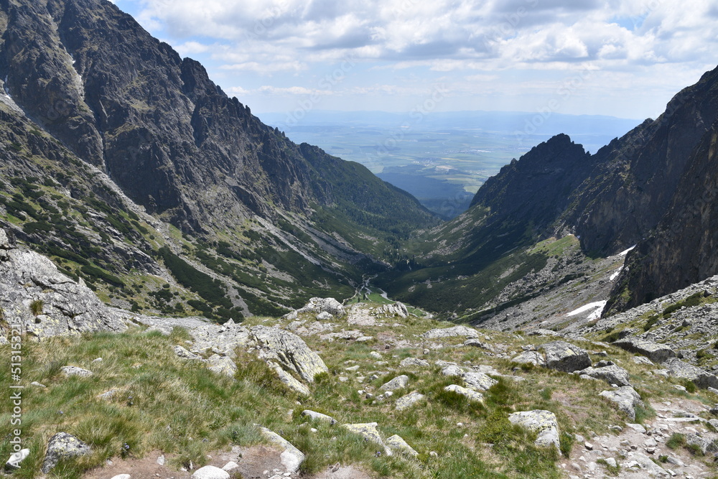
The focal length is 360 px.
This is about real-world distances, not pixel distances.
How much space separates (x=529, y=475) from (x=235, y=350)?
13.7 meters

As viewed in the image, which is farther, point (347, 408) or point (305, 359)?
point (305, 359)

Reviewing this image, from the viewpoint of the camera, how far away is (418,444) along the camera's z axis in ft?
41.2

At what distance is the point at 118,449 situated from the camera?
311 inches

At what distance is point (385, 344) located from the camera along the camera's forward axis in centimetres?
3225

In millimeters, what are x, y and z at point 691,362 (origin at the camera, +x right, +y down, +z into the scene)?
(31813, 11737, 34625)

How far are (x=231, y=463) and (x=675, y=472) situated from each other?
48.6ft

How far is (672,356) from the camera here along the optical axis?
30.8m

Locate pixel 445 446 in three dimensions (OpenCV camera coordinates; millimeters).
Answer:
(3046, 7279, 12750)

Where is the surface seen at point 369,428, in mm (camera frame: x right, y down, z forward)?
(350, 6354, 12188)

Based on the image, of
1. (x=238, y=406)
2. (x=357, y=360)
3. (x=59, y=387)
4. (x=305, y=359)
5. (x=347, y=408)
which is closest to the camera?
(x=59, y=387)

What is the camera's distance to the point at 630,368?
25.3 meters

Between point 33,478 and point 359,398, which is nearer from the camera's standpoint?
point 33,478

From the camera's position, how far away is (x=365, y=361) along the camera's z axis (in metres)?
24.2

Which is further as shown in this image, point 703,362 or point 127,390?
point 703,362

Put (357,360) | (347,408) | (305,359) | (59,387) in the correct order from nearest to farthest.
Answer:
1. (59,387)
2. (347,408)
3. (305,359)
4. (357,360)

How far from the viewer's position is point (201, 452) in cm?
873

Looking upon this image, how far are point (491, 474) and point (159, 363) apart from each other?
39.7 feet

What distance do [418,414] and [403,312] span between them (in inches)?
1415

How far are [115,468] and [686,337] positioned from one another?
55177 mm

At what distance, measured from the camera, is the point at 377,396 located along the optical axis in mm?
18062

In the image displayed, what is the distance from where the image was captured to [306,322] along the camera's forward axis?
40.5 meters

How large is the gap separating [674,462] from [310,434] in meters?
13.3
